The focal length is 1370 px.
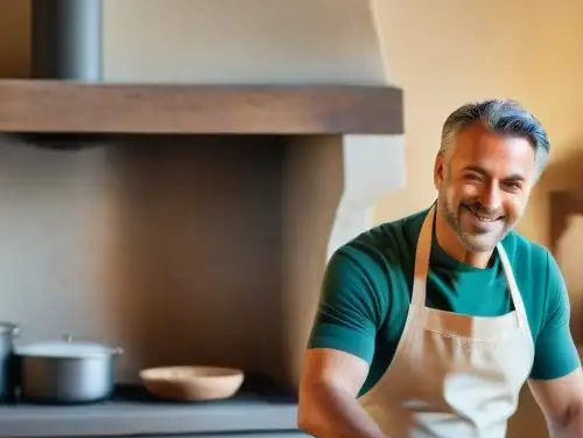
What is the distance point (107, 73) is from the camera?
3814 millimetres

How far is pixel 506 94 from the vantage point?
177 inches

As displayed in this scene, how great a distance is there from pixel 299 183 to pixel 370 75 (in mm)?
500

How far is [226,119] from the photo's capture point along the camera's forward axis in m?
3.68

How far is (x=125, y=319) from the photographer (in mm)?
4361

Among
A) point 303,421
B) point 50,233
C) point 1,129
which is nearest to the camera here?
point 303,421

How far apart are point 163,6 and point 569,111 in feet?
4.80

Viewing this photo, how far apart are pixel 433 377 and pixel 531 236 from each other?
7.01 feet

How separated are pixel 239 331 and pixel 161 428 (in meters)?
0.81

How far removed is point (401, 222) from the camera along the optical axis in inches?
97.3

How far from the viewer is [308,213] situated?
4082 mm

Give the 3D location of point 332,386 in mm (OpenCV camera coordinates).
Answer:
(67, 271, 2215)

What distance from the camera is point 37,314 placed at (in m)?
4.31

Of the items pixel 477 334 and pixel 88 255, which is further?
pixel 88 255

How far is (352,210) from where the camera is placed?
12.4ft

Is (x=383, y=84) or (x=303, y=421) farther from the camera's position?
(x=383, y=84)

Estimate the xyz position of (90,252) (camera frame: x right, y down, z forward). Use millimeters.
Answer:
(-636, 107, 4344)

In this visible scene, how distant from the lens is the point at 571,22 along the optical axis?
4532 mm

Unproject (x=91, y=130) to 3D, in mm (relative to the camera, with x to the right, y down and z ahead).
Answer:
(-527, -233, 3634)

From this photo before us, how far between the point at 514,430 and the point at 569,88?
3.75ft

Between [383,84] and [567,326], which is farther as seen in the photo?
[383,84]

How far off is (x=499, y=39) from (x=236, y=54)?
1.05 metres

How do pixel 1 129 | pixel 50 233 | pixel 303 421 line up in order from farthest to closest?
pixel 50 233, pixel 1 129, pixel 303 421
